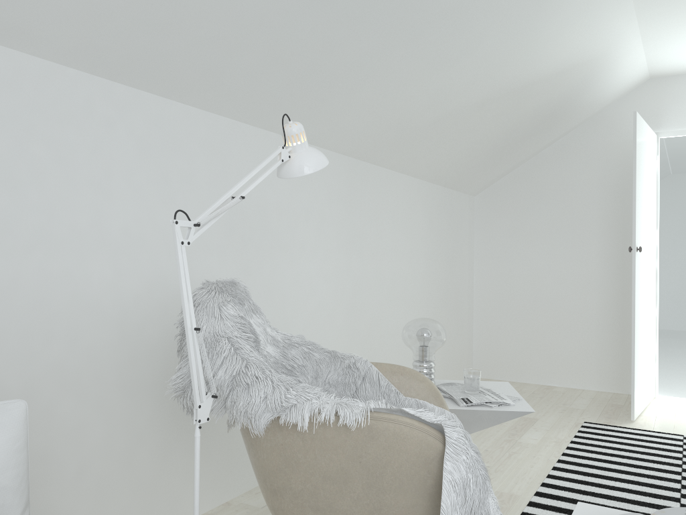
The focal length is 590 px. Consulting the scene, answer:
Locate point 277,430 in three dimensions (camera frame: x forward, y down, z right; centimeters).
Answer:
(143, 42, -16)

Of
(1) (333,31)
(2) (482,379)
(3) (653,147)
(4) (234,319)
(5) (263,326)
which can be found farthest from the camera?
(2) (482,379)

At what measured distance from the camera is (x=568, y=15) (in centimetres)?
310

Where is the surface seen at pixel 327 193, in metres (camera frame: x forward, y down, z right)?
(3.20, -0.34, -0.08)

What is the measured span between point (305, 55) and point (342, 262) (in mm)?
1287

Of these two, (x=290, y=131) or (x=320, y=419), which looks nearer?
(x=320, y=419)

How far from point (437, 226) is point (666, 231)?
6.67m

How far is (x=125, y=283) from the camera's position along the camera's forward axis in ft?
6.76

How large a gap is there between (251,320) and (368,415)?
61cm

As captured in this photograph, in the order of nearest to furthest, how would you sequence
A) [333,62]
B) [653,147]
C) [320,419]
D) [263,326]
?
1. [320,419]
2. [263,326]
3. [333,62]
4. [653,147]

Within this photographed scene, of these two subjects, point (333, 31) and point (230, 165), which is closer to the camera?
point (333, 31)

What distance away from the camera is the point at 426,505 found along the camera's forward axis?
1391 millimetres

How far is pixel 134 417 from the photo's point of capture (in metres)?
2.10

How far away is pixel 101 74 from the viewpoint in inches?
77.2

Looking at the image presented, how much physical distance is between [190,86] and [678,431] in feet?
11.4

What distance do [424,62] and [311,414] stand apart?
203cm

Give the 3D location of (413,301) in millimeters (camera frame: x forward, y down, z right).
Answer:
(4201, 310, 500)

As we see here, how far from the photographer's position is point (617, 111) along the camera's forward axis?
4770 millimetres

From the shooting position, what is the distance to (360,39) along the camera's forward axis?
8.04ft

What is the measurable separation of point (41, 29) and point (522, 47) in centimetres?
241

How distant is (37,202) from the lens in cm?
178

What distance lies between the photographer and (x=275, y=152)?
4.68 ft

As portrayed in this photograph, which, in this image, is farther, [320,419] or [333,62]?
[333,62]
